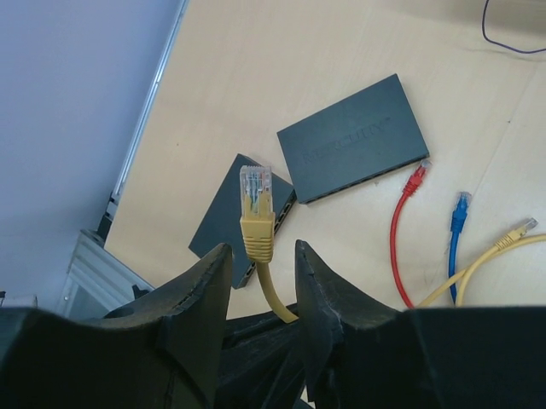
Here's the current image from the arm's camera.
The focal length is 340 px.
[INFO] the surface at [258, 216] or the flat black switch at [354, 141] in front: The surface at [258, 216].
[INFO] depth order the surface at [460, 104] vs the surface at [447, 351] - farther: The surface at [460, 104].
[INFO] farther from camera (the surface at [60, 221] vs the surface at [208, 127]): The surface at [60, 221].
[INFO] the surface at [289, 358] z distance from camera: 0.180 m.
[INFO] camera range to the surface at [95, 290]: 0.607 m.
